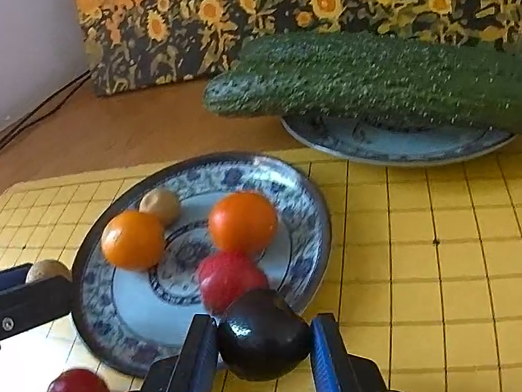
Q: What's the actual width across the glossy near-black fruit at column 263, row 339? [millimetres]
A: Around 26 millimetres, I'd say.
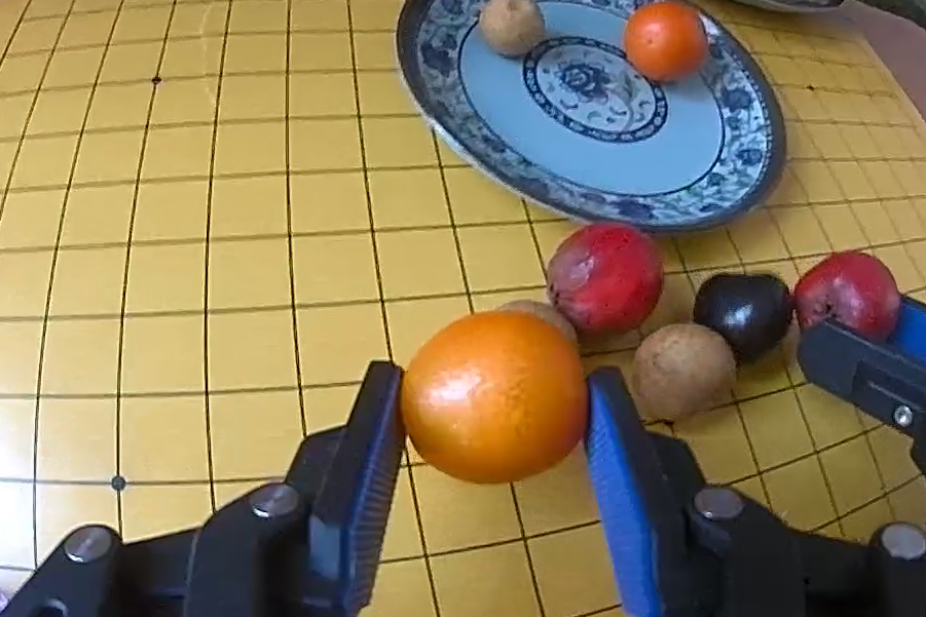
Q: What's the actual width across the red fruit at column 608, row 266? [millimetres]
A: Around 29 millimetres, I'd say.
